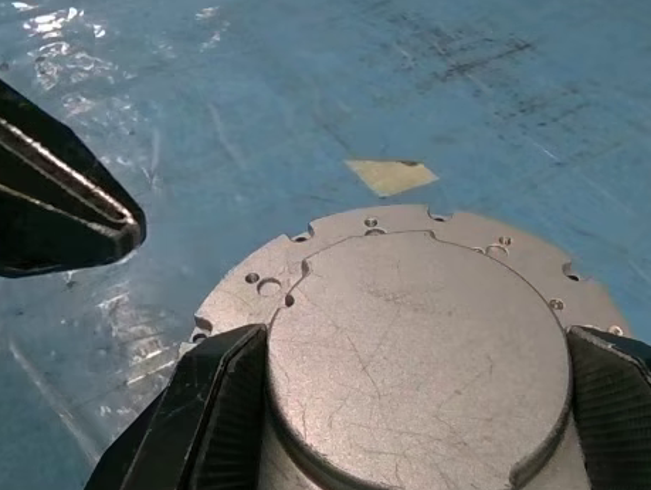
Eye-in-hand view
From where the camera is, is the lid at (421, 368) the more distant one compared to the spot at pixel (118, 355)? Write 1 for yes and 0 for no.

0

What distance separates the spot at pixel (156, 344) from the camera? Give it in cm. Tell me briefly.

It's roughly 16.2 centimetres from the lens.

Along the viewing direction, how far away is the spot at pixel (63, 260)? Give it in cm. Tell me briefly.

8.0 centimetres or so.

Next: the spot at pixel (446, 195) or the spot at pixel (90, 357), which is closer to the camera? Tell me briefly.

The spot at pixel (90, 357) sits closer.

How much distance separates the camera from the spot at pixel (48, 60)? Give it in cm. Tell me briefly.

Maybe 30.3 centimetres.

